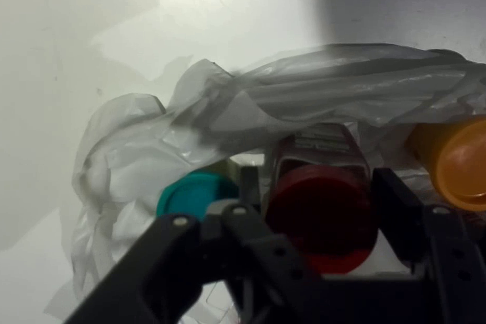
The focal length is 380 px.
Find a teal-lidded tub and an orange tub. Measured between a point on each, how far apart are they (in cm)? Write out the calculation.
Teal-lidded tub: pixel (195, 193), depth ≈ 19.6 cm
Orange tub: pixel (485, 163), depth ≈ 19.9 cm
Difference across the image ≈ 15.1 cm
Depth difference = 19.9 − 19.6 = 0.3 cm
Straight-line distance = √(difference across the image² + depth difference²) = √(15.1² + 0.3²) = 15.1 cm
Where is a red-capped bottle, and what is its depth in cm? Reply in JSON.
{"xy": [320, 220], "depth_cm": 15.9}
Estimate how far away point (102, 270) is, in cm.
24.8
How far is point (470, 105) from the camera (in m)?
0.20
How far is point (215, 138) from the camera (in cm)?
18.3
